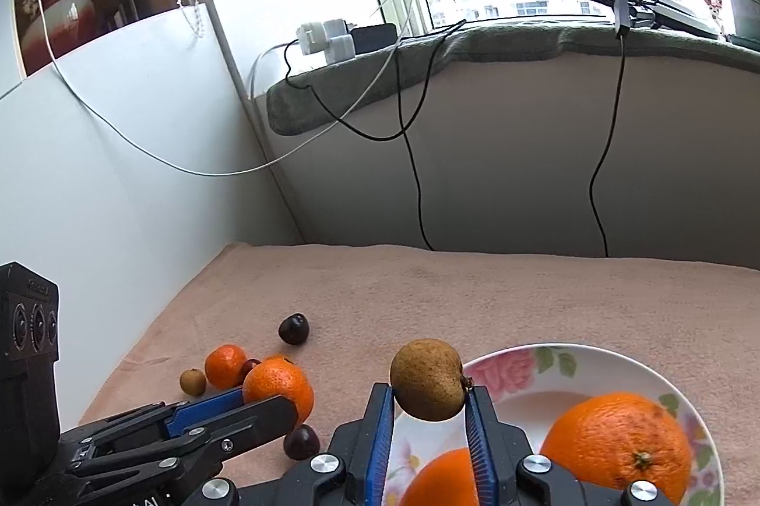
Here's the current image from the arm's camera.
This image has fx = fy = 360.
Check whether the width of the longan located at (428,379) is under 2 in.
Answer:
Yes
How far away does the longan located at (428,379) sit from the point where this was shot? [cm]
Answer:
Around 11.6 cm.
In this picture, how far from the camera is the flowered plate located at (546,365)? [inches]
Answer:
7.9 in from the camera.
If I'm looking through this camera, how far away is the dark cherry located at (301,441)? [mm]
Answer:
209 mm, roughly.
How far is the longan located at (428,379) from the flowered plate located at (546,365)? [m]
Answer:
Straight line: 0.110 m.
